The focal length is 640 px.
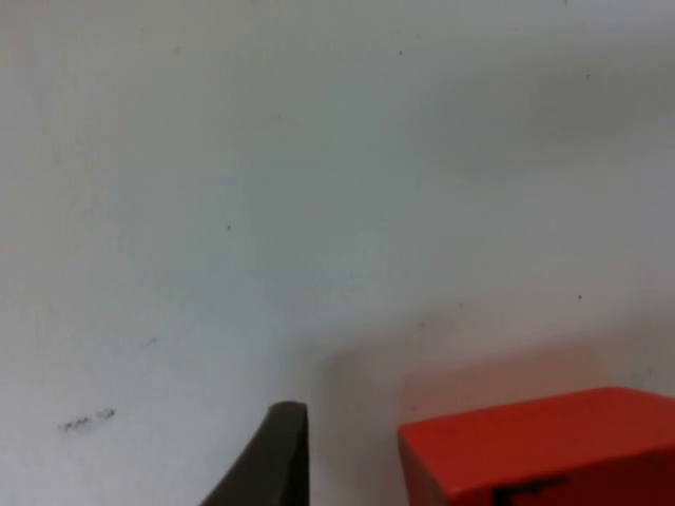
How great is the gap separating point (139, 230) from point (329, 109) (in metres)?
0.049

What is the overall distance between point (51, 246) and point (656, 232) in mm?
133

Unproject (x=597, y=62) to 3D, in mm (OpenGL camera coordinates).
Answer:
(60, 48, -149)

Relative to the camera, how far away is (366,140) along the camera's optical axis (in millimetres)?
143

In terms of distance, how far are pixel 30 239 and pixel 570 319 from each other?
0.118 m

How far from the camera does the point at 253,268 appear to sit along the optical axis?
0.140 meters

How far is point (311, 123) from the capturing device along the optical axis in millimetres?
143

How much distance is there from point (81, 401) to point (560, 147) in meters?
0.118

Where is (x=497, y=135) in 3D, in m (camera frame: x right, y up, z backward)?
(0.036, 0.031, -0.146)

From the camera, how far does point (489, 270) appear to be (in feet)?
0.472

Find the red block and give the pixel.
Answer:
[537, 448]

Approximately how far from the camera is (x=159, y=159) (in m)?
0.140

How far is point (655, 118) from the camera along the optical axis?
0.149 meters

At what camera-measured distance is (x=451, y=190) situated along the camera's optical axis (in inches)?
5.68

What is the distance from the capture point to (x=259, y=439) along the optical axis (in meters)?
0.099
